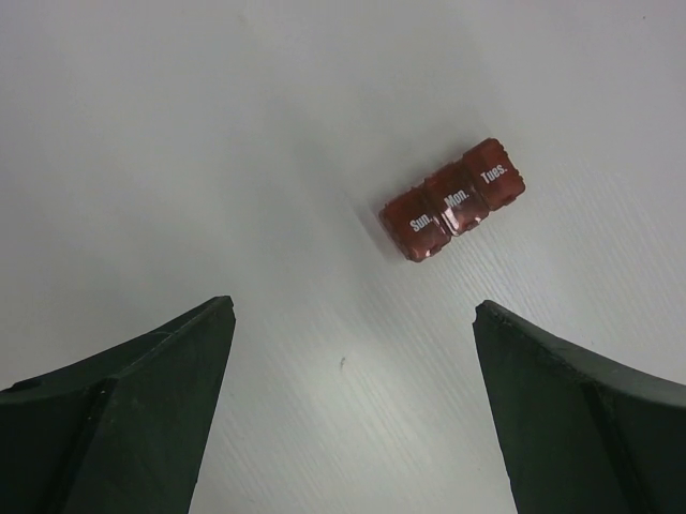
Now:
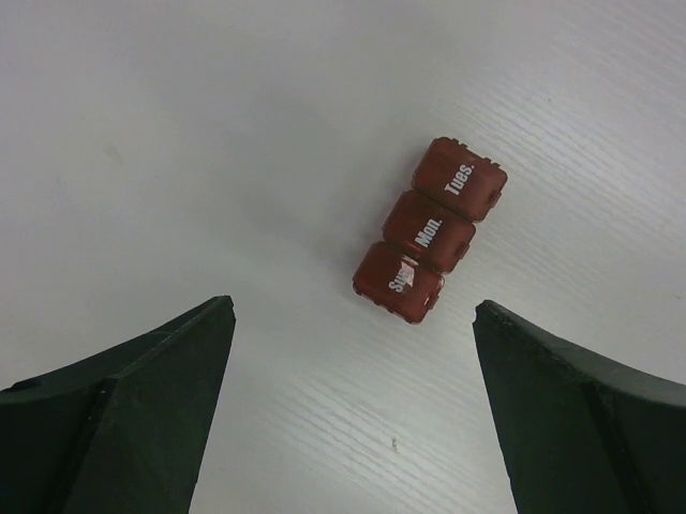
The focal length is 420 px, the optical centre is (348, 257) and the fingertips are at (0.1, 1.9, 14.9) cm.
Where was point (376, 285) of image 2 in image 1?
[399, 220]
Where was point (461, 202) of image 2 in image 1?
[487, 191]
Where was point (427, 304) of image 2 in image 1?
[430, 252]
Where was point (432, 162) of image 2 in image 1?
[480, 152]
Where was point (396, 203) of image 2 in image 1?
[442, 168]
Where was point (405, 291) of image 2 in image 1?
[420, 233]
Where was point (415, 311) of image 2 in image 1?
[420, 252]
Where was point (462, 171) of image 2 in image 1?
[497, 169]
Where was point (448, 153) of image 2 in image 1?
[492, 153]
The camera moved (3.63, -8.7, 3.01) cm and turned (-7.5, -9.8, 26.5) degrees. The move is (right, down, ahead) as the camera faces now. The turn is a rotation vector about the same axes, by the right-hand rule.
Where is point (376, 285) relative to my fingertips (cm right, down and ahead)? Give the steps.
Match in image 1: (399, 220)
Lens distortion: small
Corrected for the turn = (399, 220) rotated by (7.5, 9.8, -26.5) degrees = (437, 126)
Disparity in y = 126 - 285 = -159 px
Pixels from centre = 126 - 257 = -131 px
Depth = (focal length × move down - pixels from centre × move ahead) / disparity = (420 × (-8.7) - (-131) × 3.01) / (-159) = (-3654 - (-394.31)) / (-159) = -3259.69 / (-159) = 20.5 cm
Right of the camera = (x - centre x) × depth / focal length = (376 - 348) × 20.5 / 420 = 1.4 cm
Down from the camera = (y - centre y) × depth / focal length = (285 - 257) × 20.5 / 420 = 1.4 cm
Offset = (right, down, depth) - fingertips = (1.4, 1.4, 20.5) - (0.1, 1.9, 14.9) = (1.3, -0.5, 5.6) cm
Between the fingers? no
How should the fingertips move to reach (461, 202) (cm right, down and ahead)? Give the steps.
Match in image 1: (487, 191)
Lens distortion: small
Corrected for the turn = (487, 191) rotated by (7.5, 9.8, -26.5) degrees = (513, 49)
Disparity in y = 49 - 202 = -153 px
Pixels from centre = 49 - 257 = -208 px
Depth = (focal length × move down - pixels from centre × move ahead) / disparity = (420 × (-8.7) - (-208) × 3.01) / (-153) = (-3654 - (-626.08)) / (-153) = -3027.92 / (-153) = 19.8 cm
Right of the camera = (x - centre x) × depth / focal length = (461 - 348) × 19.8 / 420 = 5.3 cm
Down from the camera = (y - centre y) × depth / focal length = (202 - 257) × 19.8 / 420 = -2.6 cm
Offset = (right, down, depth) - fingertips = (5.3, -2.6, 19.8) - (0.1, 1.9, 14.9) = (5.2, -4.5, 4.9) cm
Between the fingers? no
